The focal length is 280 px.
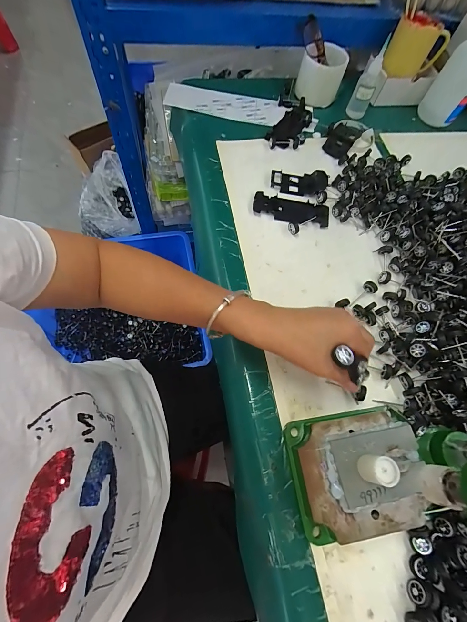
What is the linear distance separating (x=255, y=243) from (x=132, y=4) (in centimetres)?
47.3

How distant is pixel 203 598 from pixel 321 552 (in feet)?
0.917

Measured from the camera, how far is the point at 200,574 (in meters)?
0.449

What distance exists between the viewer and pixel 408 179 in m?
0.518

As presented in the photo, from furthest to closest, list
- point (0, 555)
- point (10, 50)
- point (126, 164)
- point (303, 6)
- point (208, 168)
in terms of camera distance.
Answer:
1. point (10, 50)
2. point (126, 164)
3. point (303, 6)
4. point (208, 168)
5. point (0, 555)

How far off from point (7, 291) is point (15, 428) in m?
0.098

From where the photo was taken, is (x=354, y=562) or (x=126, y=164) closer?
(x=354, y=562)

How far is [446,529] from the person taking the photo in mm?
294

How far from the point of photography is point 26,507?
0.173 meters

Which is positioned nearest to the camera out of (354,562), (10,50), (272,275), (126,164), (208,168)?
(354,562)

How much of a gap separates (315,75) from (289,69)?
0.365m

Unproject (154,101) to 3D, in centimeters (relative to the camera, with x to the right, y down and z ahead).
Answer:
(-25.8, -68.4, 92.3)

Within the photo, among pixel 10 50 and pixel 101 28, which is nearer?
pixel 101 28

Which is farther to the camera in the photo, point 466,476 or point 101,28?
point 101,28

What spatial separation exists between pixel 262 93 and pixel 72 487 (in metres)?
0.712

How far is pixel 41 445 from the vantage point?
0.191m

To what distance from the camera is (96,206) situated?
1085mm

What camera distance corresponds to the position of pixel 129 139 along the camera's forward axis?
0.682 m

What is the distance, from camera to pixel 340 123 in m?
0.557

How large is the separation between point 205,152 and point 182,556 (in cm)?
67.9

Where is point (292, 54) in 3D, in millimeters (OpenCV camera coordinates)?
(165, -716, 787)

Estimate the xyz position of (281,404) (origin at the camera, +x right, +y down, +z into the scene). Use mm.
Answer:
(58, 114, 343)

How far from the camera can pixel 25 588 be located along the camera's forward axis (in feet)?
0.536
